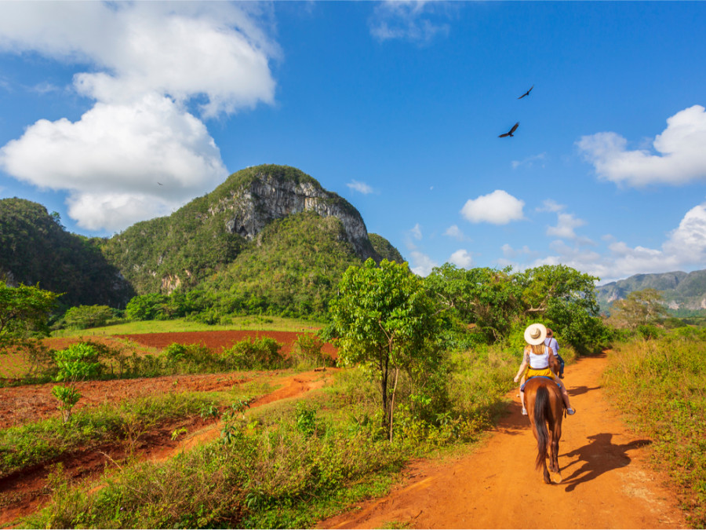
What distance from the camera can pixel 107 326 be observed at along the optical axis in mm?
49094

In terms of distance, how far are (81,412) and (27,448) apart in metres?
1.99

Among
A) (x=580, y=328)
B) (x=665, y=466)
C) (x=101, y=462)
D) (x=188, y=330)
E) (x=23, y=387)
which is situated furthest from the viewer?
(x=188, y=330)

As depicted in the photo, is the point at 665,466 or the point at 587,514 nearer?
the point at 587,514

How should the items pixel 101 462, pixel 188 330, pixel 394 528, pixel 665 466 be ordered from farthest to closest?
pixel 188 330 > pixel 101 462 > pixel 665 466 > pixel 394 528

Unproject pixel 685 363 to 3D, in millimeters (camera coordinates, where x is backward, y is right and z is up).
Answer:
(-8039, 8413, -2483)

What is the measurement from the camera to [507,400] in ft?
29.7

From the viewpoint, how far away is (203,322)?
4947 cm

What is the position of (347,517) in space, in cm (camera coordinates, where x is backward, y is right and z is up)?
(-405, -8, -322)

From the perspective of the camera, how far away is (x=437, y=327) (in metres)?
7.08

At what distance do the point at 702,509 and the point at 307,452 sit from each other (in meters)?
4.85

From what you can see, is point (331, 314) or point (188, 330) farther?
point (188, 330)

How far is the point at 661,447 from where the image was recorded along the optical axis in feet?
16.5

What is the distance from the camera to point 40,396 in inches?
410

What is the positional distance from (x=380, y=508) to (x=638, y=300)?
40347mm

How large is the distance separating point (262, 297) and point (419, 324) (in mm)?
61530

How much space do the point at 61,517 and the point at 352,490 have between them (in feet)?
11.5

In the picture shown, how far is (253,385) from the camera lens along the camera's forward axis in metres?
13.7

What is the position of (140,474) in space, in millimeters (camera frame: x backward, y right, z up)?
(-4188, -2810, -2763)

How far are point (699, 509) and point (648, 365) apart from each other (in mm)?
6123

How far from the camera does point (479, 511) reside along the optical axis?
3.99 metres

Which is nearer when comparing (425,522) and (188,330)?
(425,522)

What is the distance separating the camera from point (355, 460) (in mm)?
5035
